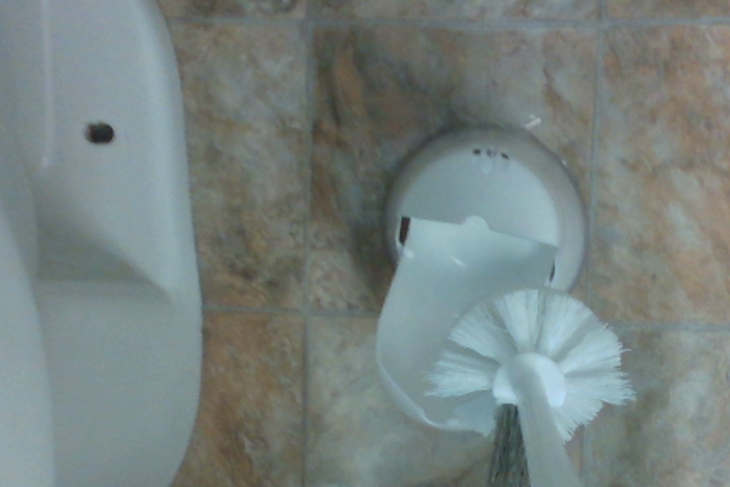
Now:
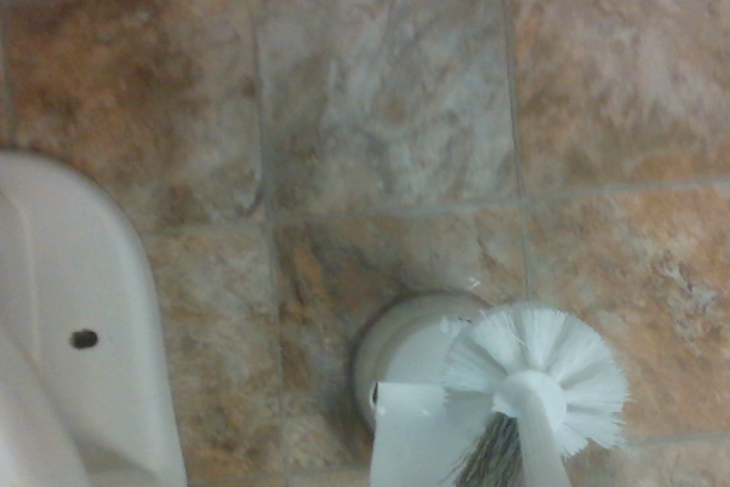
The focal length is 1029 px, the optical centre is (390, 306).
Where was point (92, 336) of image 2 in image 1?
[109, 131]
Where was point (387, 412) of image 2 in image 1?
[415, 258]
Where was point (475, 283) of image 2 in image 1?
[534, 121]
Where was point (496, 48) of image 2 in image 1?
out of view
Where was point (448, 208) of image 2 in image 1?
[514, 27]
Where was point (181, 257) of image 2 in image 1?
[215, 59]
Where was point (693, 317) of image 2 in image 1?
out of view
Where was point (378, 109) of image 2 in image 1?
out of view
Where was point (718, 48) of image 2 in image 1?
out of view
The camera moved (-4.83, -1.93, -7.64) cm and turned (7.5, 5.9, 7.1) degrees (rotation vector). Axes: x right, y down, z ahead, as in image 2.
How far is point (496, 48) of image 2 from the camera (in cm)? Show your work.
Match in image 1: out of view, so can't triangulate
Depth by eye ≈ 77.9 cm
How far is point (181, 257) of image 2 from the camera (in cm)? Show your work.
Match in image 1: (215, 59)
Lens distortion: small
Corrected for the turn = (215, 59) rotated by (-7.5, -5.9, -7.1) degrees = (87, 223)
Disparity in x = 87 - 181 = -94 px
Pixels from centre = 87 - 390 = -303 px
Depth = (focal length * move right - pixels from centre * move ahead) / disparity = (1029 * (-4.83) - (-303) * (-7.64)) / (-94) = (-4970.07 - 2314.92) / (-94) = -7284.99 / (-94) = 77.5 cm
